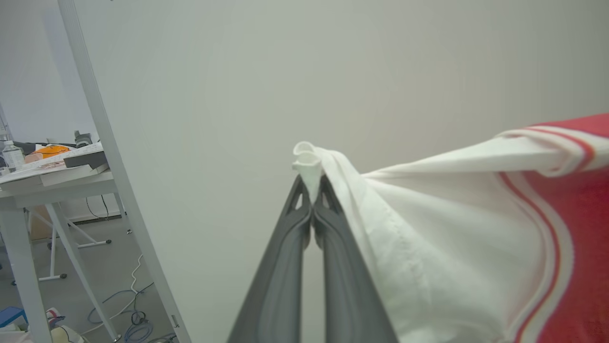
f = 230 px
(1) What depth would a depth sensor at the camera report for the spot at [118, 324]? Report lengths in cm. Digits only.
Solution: 96
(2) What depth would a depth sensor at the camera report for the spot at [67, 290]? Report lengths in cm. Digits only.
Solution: 121
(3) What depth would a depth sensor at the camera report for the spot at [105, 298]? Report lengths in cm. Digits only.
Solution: 112
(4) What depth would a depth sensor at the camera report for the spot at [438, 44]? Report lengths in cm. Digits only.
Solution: 37
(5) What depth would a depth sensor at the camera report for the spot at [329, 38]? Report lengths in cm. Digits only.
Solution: 35
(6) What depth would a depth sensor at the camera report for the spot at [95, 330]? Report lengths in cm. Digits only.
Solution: 93
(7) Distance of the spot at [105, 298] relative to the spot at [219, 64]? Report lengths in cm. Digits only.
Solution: 143
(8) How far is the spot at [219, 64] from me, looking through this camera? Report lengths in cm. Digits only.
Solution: 35
